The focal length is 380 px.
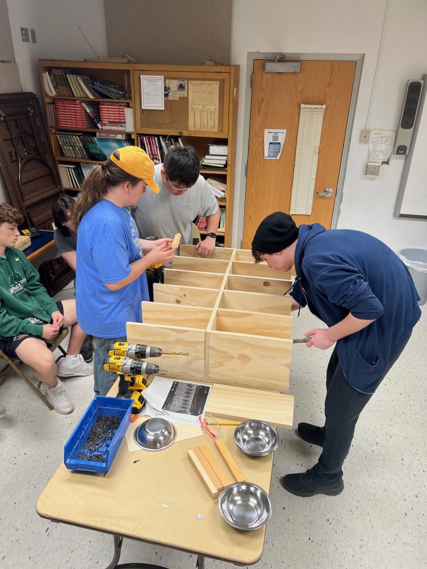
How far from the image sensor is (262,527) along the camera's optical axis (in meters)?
1.12

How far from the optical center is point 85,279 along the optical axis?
1.76 meters

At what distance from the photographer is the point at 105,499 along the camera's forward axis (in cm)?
118

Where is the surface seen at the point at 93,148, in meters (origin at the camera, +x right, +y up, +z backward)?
(-1.28, 1.46, -4.03)

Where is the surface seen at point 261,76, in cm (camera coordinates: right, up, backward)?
(47, 204, -369)

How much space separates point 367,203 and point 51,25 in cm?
374

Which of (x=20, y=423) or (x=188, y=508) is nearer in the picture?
(x=188, y=508)

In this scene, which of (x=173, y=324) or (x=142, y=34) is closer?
(x=173, y=324)

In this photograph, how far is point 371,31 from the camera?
3.40m

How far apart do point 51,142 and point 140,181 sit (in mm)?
2941

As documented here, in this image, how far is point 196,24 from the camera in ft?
11.8

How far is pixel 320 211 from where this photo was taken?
4.15m

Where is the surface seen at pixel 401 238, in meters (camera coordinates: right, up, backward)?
(2.04, 0.50, -4.08)

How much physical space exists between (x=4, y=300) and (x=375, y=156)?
356 cm

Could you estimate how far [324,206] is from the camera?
4113mm

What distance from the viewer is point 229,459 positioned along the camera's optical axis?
130cm

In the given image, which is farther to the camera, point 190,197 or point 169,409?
point 190,197

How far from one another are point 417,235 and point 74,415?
374cm

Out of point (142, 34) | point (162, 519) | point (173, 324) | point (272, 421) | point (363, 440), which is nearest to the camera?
point (162, 519)

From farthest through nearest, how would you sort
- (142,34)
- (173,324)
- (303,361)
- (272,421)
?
(142,34)
(303,361)
(173,324)
(272,421)

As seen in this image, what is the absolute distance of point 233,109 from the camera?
3539 mm

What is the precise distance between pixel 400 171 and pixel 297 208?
107 cm

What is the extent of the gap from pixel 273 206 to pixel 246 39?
5.33 feet
